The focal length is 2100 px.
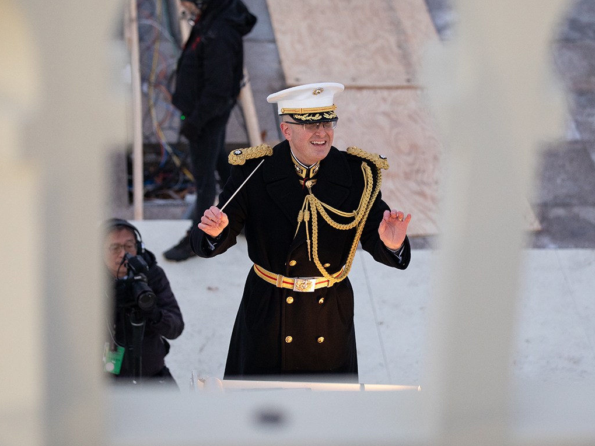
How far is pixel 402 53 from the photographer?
53.1ft

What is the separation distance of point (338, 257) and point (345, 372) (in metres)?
0.57

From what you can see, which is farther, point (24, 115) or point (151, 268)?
point (151, 268)

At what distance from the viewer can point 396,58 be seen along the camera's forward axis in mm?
16021

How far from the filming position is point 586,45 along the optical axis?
17244mm

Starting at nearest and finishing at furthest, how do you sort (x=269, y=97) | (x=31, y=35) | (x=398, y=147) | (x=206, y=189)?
1. (x=31, y=35)
2. (x=269, y=97)
3. (x=206, y=189)
4. (x=398, y=147)

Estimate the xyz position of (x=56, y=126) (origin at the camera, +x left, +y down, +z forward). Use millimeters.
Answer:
(342, -137, 2984)

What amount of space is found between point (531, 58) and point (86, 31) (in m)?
0.65

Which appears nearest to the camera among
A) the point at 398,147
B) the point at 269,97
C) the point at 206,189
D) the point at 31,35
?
the point at 31,35

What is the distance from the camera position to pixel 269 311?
748 cm

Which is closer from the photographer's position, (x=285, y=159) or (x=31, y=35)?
(x=31, y=35)

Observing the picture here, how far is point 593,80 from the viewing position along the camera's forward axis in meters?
16.3

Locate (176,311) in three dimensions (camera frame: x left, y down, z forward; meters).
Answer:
(0.47, 0.34, 8.16)

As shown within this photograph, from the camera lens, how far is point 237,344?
7887 millimetres

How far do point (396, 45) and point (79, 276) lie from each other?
13.3 m

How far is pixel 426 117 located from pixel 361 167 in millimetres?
7048

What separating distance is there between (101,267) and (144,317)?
4339 millimetres

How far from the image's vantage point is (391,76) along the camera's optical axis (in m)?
15.5

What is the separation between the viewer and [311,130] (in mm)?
7155

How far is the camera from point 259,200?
740 cm

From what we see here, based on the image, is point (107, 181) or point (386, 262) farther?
point (386, 262)

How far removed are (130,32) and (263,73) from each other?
112 centimetres

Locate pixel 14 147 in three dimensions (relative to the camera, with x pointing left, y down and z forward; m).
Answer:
(0.39, -0.10, 2.93)
